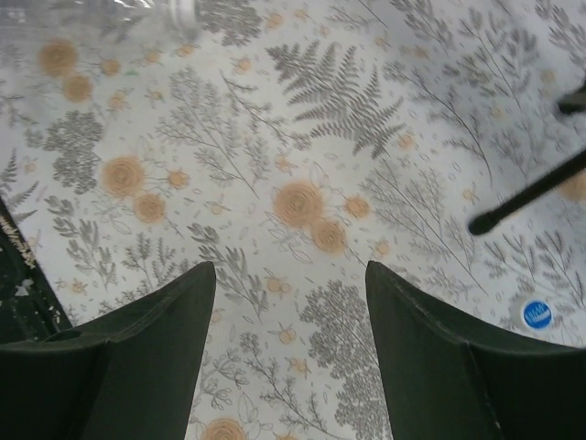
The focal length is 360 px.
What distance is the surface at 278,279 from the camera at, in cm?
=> 33.1 cm
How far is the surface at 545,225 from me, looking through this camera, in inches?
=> 13.2 in
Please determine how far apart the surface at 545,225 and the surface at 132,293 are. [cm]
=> 39.1 cm
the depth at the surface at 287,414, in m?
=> 0.314 m
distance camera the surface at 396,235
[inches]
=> 13.2 in
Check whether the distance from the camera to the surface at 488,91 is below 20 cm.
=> no
